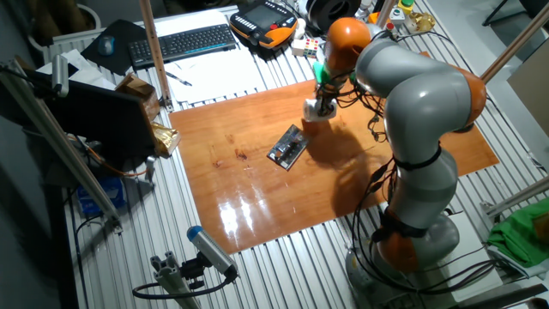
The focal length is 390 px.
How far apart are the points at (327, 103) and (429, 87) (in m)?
0.60
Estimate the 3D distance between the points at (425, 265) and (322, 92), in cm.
64.2
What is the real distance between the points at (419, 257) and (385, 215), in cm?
12.5
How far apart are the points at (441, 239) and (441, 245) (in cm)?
1.7
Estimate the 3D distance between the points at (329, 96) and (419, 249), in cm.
60.3
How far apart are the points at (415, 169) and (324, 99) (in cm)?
58.2
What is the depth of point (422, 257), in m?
0.95
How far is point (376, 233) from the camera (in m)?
1.01
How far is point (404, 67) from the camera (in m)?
0.90
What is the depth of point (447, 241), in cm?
97.7
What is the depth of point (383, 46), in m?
0.95
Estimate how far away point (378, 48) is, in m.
0.95
